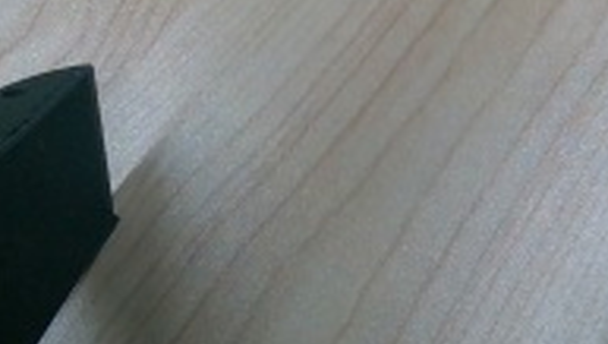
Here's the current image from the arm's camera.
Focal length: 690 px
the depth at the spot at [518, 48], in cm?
10.5 cm.
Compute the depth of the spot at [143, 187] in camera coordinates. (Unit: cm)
10.3 cm.
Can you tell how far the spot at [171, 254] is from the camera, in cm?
10.0 cm.
